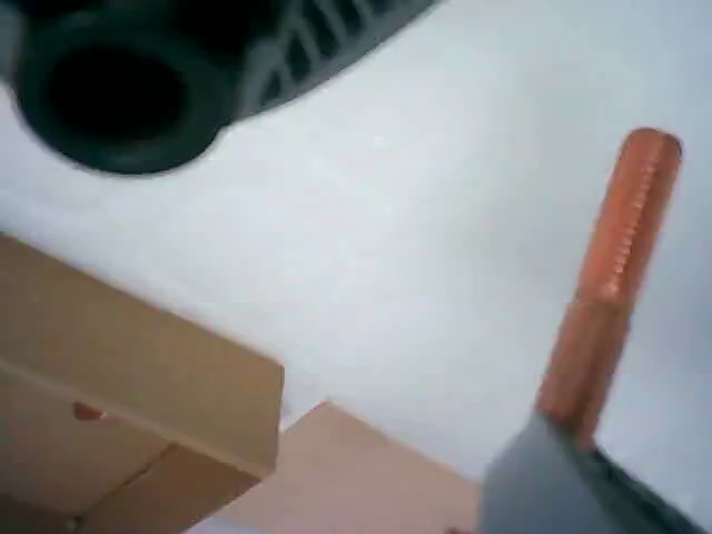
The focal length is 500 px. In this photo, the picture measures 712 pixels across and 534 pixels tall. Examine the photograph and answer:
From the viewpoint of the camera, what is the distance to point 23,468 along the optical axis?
225 mm

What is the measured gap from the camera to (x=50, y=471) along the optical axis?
0.739 ft

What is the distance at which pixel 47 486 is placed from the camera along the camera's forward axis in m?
0.226
